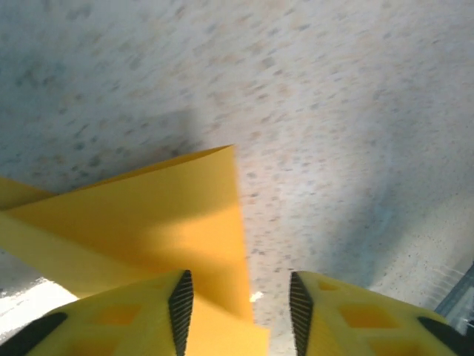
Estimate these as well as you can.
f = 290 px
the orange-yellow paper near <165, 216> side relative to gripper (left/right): Left
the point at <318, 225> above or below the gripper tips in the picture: Above
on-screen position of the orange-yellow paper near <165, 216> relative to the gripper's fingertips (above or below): Above
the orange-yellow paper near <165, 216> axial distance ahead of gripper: 0.024 meters
